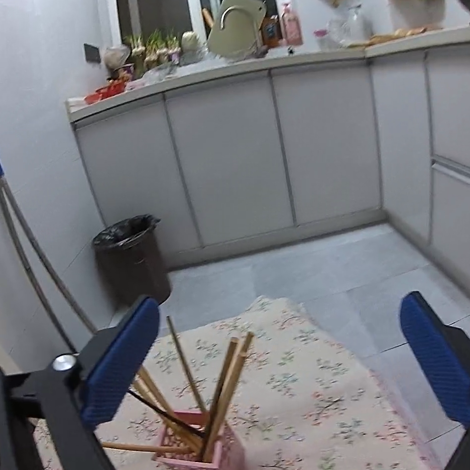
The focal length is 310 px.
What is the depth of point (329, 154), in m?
1.22
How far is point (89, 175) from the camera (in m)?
1.07
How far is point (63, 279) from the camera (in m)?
0.78
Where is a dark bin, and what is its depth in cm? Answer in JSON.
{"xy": [132, 258], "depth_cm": 96.9}
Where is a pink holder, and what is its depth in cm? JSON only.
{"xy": [206, 457], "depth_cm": 26.1}
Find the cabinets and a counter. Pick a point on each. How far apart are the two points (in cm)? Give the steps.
Cabinets: pixel (236, 163), depth ≈ 116.7 cm
Counter: pixel (468, 32), depth ≈ 51.1 cm
Gap across the image ≈ 63.8 cm
Depth gap = 116.7 - 51.1 = 65.6 cm
Total distance = √(gap across the image² + depth gap²) = √(63.8² + 65.6²) = 91.5 cm
